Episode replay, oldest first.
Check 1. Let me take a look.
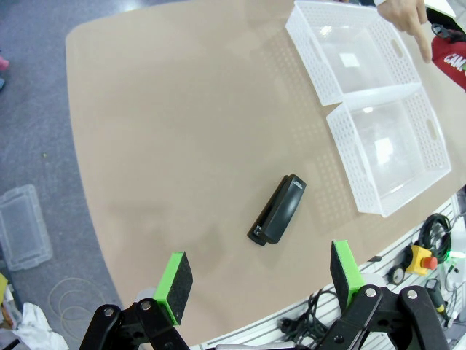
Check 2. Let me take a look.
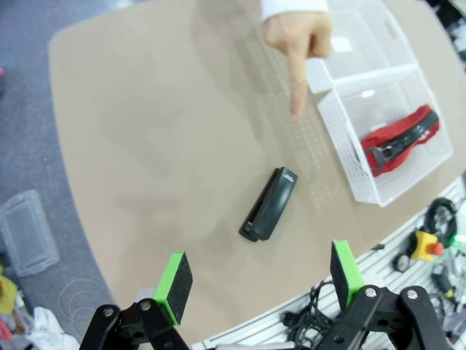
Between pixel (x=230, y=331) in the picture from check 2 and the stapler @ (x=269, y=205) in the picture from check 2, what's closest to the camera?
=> stapler @ (x=269, y=205) in the picture from check 2
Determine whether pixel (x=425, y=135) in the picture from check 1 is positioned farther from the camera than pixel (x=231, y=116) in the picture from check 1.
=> yes
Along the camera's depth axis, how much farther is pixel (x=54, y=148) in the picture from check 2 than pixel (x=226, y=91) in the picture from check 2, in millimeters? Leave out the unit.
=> 710
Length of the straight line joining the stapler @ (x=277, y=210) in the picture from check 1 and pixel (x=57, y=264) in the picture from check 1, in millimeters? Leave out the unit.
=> 1190
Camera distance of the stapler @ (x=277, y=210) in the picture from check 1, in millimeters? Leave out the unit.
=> 377
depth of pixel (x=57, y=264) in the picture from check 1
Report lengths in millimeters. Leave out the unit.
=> 1039
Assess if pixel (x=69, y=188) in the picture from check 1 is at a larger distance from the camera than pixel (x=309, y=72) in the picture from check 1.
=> yes
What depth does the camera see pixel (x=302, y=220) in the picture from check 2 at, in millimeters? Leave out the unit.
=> 424
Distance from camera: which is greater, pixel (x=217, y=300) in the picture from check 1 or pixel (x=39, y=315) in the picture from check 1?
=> pixel (x=39, y=315) in the picture from check 1
